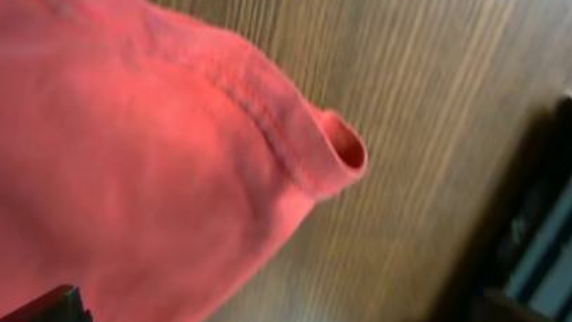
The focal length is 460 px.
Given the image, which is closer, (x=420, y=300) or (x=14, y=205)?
(x=14, y=205)

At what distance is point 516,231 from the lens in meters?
0.17

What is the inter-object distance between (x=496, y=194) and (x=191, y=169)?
0.12 meters

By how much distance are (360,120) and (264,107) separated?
3.4 centimetres

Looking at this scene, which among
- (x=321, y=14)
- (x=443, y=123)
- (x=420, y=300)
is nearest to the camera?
(x=321, y=14)

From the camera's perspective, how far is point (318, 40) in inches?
5.61

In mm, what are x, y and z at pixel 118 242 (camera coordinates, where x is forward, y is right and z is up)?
(178, -65, -32)

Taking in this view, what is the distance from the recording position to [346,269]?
191mm

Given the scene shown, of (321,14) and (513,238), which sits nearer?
(321,14)

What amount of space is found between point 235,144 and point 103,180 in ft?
0.17

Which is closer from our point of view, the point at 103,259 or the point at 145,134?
the point at 145,134

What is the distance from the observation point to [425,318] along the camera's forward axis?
0.681 feet

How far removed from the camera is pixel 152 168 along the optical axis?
6.38 inches

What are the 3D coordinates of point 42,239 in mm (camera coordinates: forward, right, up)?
(176, -94, -31)

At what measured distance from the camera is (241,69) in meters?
0.14

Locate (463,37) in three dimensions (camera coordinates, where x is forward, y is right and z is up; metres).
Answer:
(0.144, 0.056, 0.039)

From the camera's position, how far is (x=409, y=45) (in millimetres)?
145

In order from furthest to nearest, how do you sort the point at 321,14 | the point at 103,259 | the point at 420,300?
the point at 420,300, the point at 103,259, the point at 321,14

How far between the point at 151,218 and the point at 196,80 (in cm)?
5.9

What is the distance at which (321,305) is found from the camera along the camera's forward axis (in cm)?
20.1

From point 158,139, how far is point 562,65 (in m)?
0.14

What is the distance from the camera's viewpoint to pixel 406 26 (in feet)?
0.47

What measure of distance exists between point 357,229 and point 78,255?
0.11 meters
